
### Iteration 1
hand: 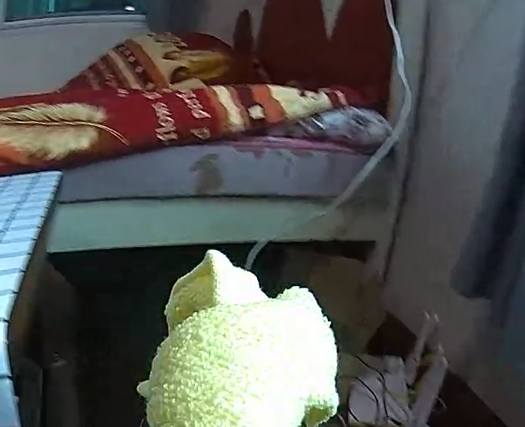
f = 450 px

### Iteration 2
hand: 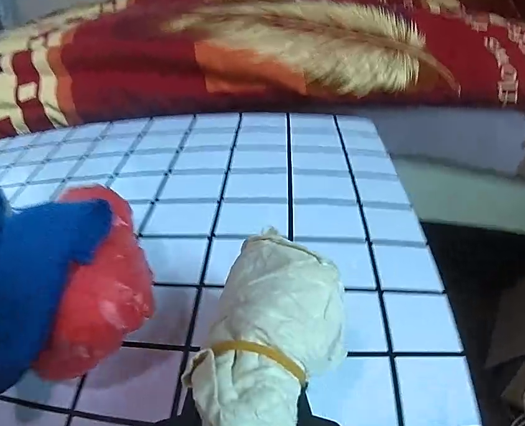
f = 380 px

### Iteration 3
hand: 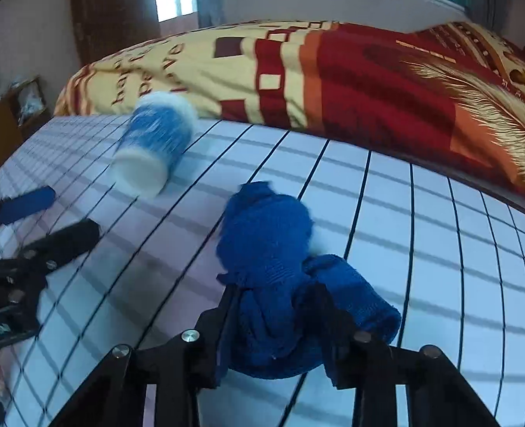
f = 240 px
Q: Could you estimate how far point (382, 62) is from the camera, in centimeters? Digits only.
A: 21.6
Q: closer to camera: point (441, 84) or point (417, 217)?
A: point (417, 217)
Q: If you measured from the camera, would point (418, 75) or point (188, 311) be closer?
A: point (188, 311)
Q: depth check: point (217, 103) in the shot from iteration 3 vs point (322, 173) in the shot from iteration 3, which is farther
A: point (217, 103) in the shot from iteration 3
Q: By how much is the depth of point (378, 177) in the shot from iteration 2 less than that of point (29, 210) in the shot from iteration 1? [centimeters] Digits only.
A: 17.3
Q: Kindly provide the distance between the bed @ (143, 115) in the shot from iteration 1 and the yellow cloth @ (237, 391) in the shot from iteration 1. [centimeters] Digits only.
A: 75.5
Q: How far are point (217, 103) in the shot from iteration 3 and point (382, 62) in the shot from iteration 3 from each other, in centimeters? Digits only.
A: 21.9
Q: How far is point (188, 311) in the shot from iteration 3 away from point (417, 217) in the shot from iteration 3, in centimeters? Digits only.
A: 17.7
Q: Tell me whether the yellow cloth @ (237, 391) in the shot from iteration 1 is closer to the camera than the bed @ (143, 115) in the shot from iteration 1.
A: yes
